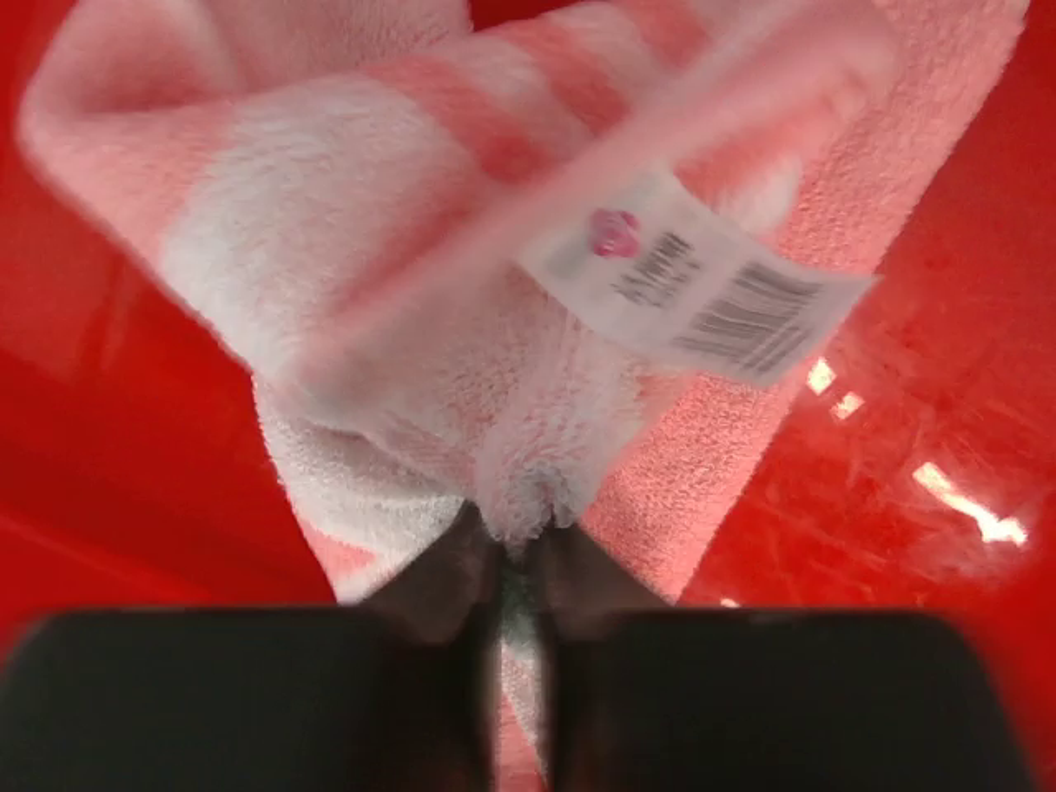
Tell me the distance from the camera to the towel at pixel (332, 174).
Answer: 120 mm
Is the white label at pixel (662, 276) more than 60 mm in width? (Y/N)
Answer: N
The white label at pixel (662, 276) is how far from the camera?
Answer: 126 mm
